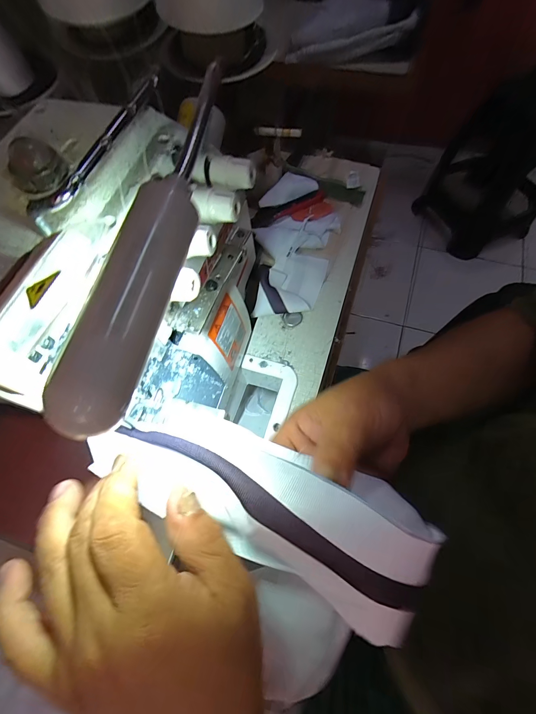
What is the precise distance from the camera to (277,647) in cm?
21.0

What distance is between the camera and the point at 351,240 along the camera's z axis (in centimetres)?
41.1

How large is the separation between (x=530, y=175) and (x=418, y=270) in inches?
18.74

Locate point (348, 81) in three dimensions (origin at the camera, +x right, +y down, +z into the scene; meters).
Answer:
(0.158, -0.539, 0.635)

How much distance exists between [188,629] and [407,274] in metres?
1.582

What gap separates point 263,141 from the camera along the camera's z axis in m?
0.412

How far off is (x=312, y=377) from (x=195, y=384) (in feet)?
0.418

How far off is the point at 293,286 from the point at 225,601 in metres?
0.313

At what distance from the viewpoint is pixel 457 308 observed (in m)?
1.570

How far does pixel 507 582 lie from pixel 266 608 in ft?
0.508

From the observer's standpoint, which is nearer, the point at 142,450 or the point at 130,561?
the point at 130,561

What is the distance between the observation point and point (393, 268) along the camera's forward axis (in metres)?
1.460

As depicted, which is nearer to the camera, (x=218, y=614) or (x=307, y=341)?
(x=218, y=614)

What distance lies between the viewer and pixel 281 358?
1.163 ft

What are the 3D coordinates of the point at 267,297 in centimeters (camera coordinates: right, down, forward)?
(-0.1, -6.7, 36.9)

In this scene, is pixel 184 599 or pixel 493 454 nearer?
pixel 184 599

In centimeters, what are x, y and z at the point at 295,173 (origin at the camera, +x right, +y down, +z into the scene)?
(3.8, -25.3, 45.0)

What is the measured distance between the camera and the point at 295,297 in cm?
37.9

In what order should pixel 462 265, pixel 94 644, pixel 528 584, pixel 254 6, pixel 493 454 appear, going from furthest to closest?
1. pixel 462 265
2. pixel 254 6
3. pixel 493 454
4. pixel 528 584
5. pixel 94 644

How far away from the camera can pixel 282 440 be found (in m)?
0.221

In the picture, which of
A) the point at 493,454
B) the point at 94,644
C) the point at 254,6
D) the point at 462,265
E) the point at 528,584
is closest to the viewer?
the point at 94,644

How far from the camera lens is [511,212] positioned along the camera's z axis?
4.098 ft

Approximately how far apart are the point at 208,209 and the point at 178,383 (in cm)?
13.4
